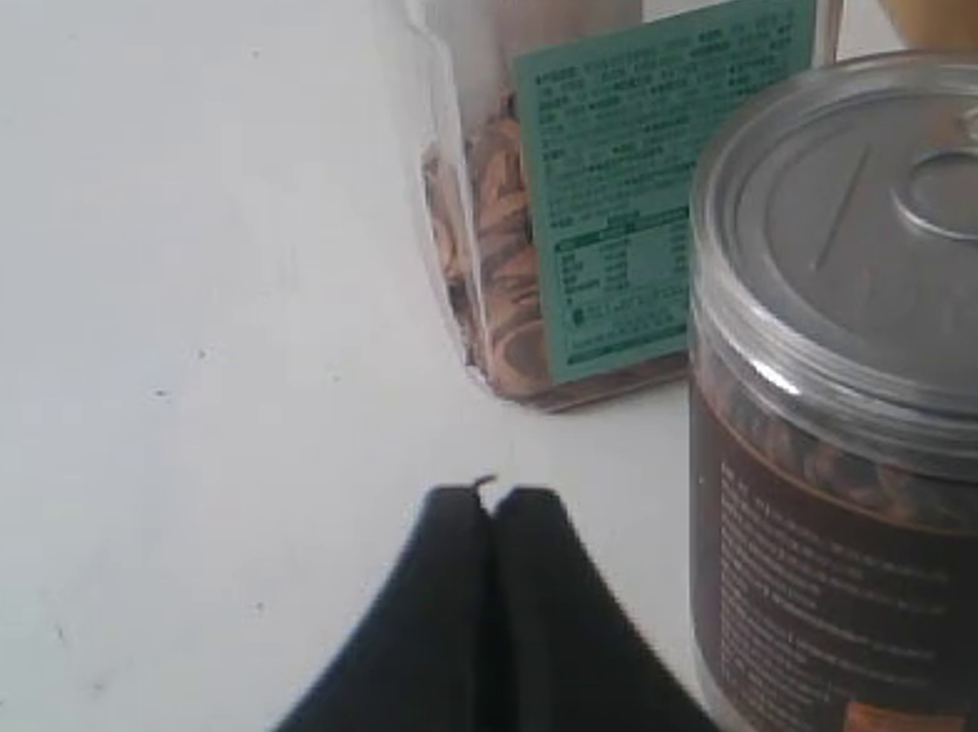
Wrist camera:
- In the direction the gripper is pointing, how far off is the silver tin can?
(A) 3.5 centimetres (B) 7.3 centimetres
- A
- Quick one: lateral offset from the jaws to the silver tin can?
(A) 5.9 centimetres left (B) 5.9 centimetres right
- B
